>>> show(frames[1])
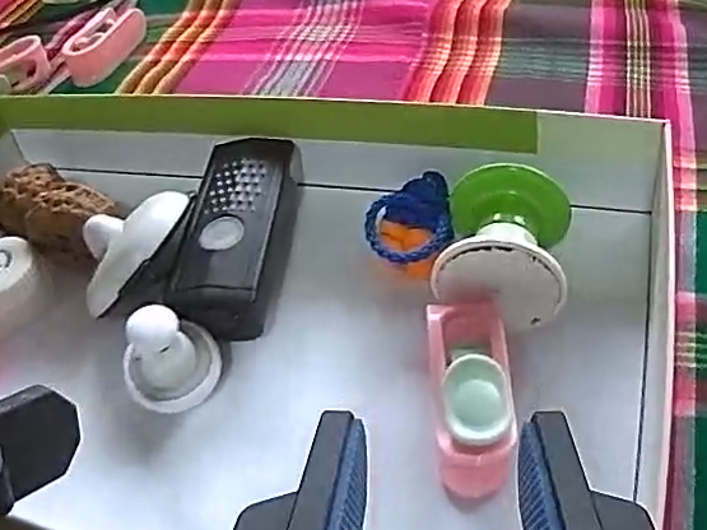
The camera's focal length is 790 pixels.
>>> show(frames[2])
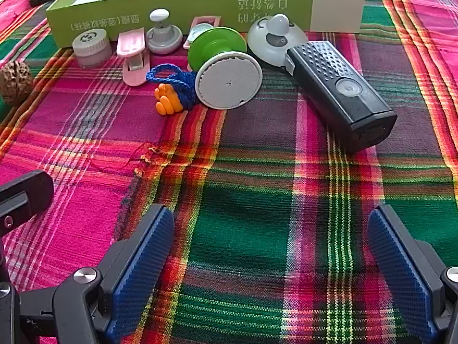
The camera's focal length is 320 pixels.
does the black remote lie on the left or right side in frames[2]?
right
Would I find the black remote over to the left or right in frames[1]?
left
